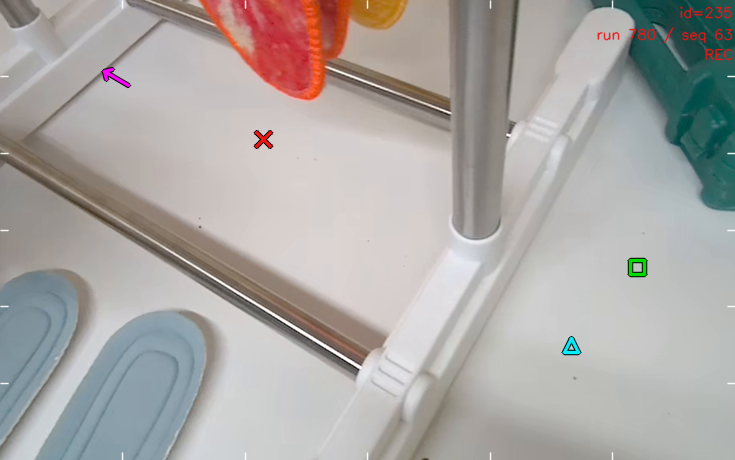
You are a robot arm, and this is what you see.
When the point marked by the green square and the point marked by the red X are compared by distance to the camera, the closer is the point marked by the green square.
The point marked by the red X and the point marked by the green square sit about 10 inches from each other.
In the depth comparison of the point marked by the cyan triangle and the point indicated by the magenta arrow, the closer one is the point marked by the cyan triangle.
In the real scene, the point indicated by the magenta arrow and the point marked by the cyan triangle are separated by 17 inches, point to point.
